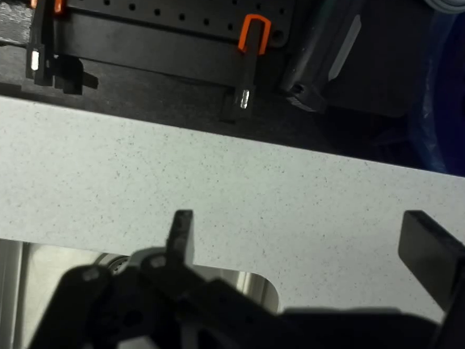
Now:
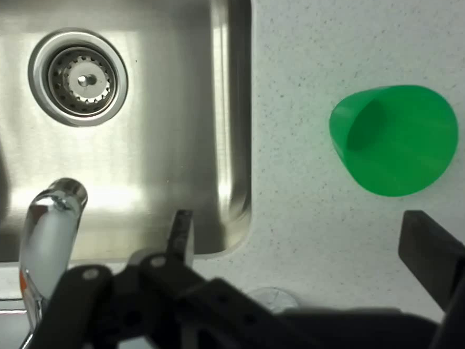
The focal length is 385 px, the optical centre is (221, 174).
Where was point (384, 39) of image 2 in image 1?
hidden
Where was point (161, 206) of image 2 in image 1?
out of view
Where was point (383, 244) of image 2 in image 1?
out of view
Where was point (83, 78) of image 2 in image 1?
hidden
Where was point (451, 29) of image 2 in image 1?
hidden
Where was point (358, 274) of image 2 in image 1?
out of view
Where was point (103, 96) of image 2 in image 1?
hidden
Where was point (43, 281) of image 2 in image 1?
out of view
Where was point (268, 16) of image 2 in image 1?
hidden
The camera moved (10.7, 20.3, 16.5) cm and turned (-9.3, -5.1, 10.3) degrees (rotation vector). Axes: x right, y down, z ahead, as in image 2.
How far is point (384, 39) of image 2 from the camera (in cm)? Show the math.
Match in image 1: hidden, so can't triangulate
Depth by eye ≈ 31.7 cm
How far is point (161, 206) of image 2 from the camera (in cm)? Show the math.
Match in image 1: out of view, so can't triangulate
Depth by eye ≈ 52.0 cm
